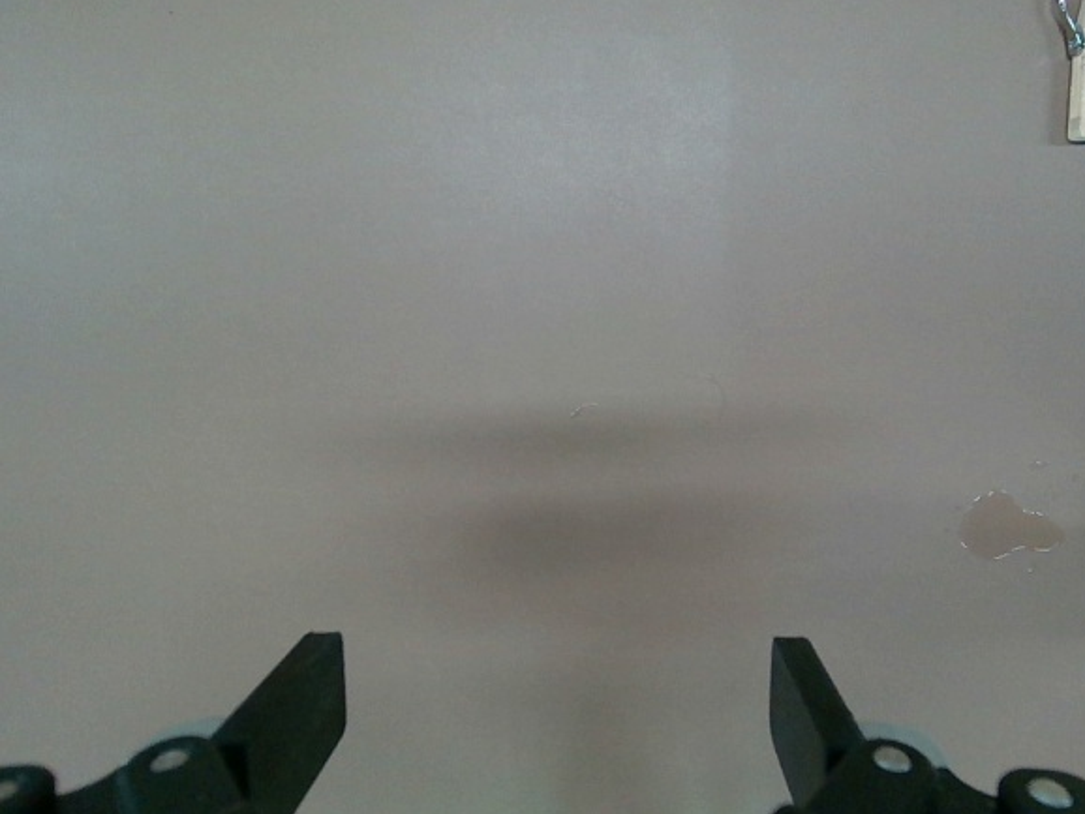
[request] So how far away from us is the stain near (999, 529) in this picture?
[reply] It's roughly 59.4 cm from the lens.
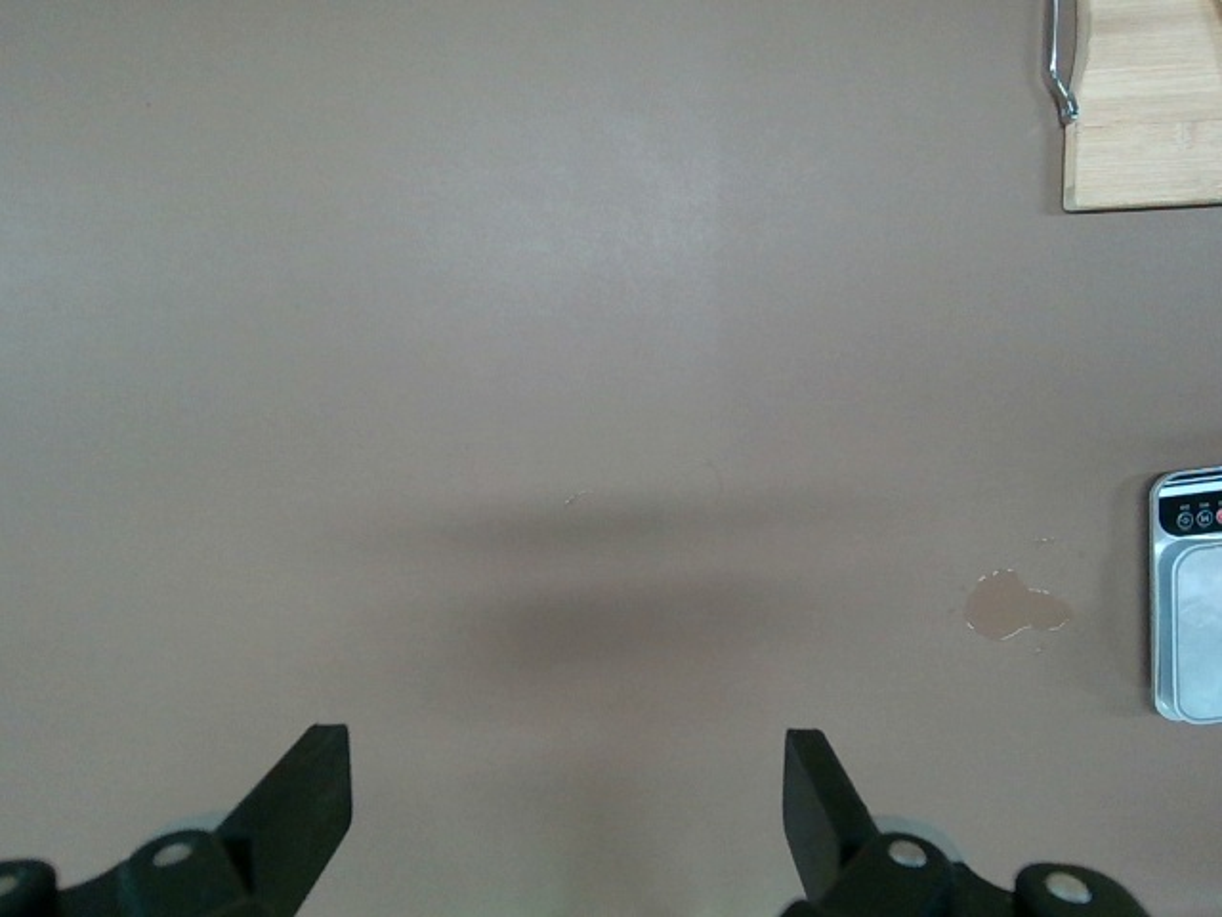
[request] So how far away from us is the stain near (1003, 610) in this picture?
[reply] It's roughly 59.3 cm from the lens.
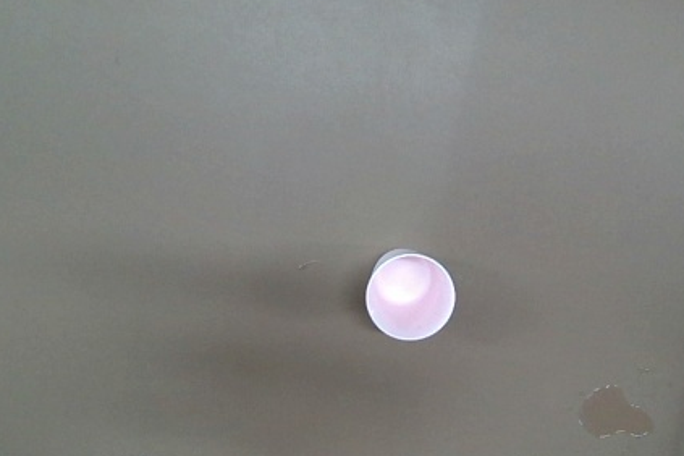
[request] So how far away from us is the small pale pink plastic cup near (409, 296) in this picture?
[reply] It's roughly 61.2 cm from the lens.
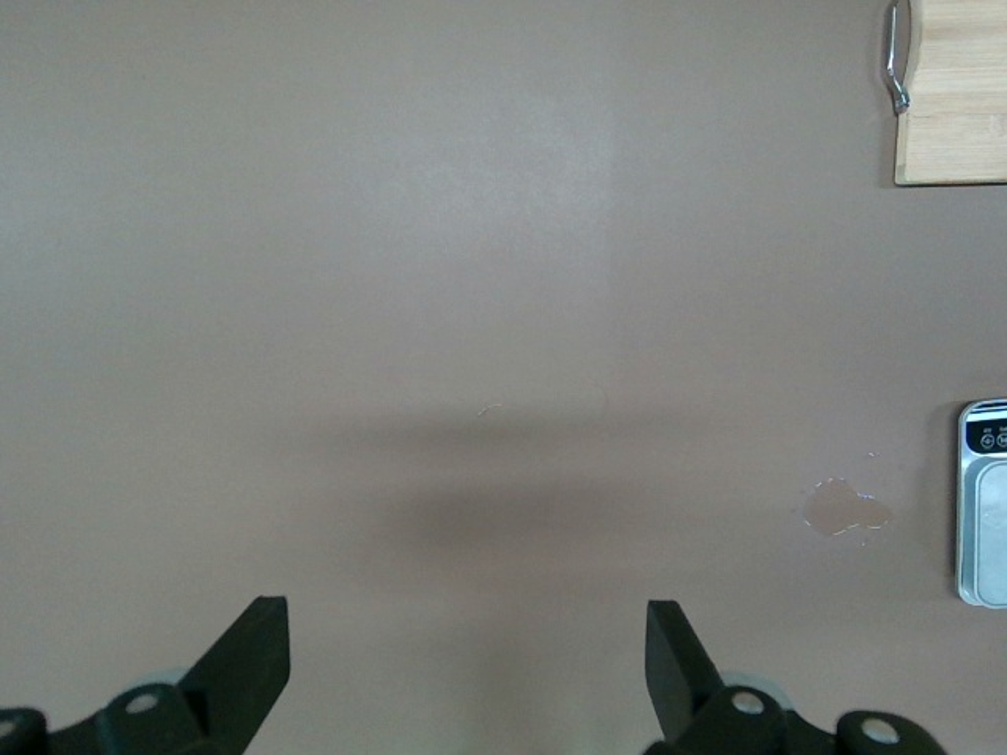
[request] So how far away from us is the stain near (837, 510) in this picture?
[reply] It's roughly 59.4 cm from the lens.
